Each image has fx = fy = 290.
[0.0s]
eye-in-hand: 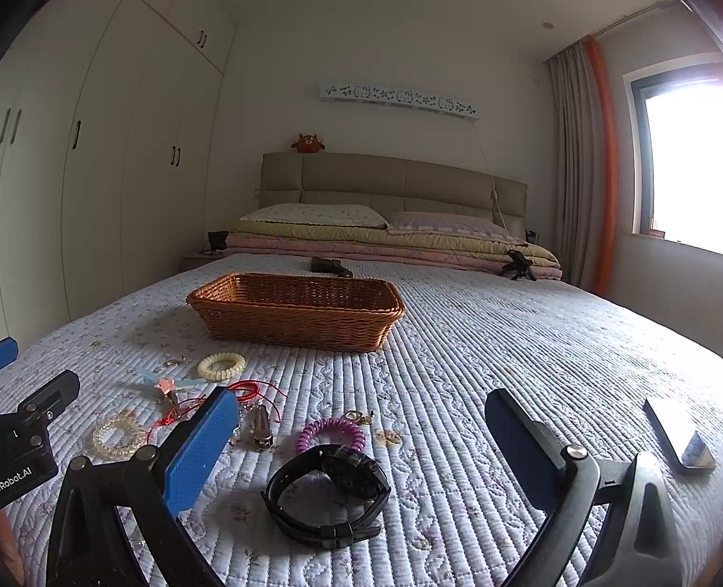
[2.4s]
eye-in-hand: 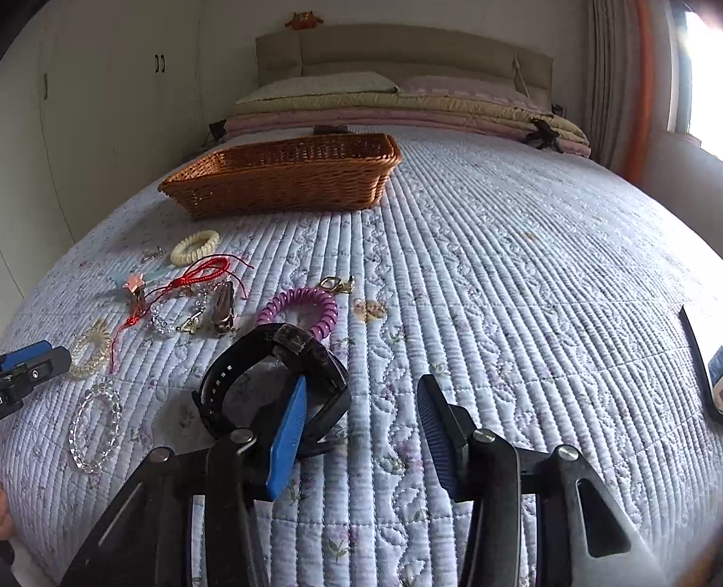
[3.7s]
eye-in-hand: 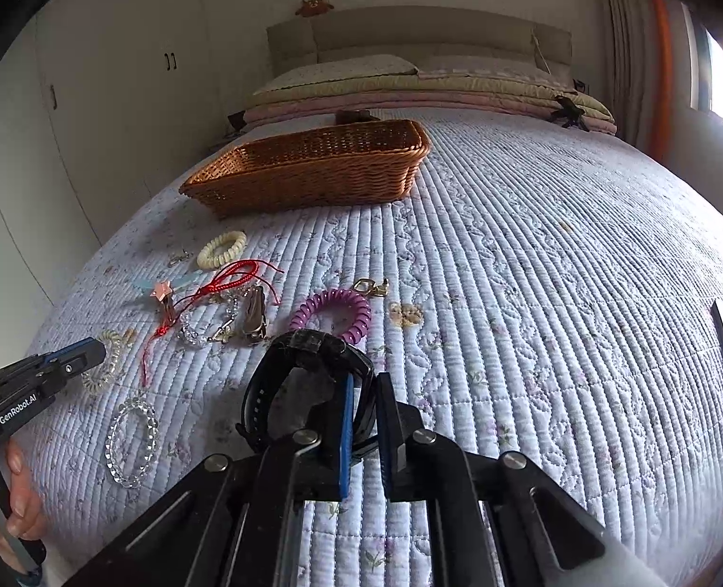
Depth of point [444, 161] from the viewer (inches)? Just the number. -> 15.9
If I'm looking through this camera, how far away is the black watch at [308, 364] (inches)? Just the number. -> 5.2
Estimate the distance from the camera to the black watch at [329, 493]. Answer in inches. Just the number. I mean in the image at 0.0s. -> 6.2
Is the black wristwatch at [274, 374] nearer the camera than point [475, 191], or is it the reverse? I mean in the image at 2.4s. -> black wristwatch at [274, 374]
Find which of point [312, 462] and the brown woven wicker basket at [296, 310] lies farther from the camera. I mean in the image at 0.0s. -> brown woven wicker basket at [296, 310]
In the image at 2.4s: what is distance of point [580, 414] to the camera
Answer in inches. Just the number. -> 4.8
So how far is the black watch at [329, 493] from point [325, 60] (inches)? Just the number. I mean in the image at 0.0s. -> 97.1
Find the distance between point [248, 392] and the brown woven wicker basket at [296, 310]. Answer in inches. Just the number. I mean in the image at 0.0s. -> 4.3
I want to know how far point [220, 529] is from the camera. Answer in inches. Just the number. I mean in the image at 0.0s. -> 4.5
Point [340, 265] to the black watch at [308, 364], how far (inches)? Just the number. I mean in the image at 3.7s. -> 4.5
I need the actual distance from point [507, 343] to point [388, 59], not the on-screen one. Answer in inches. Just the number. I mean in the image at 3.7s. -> 54.0
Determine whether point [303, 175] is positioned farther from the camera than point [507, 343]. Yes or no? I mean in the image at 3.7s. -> Yes.
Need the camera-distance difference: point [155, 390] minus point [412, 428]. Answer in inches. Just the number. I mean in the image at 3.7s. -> 3.1
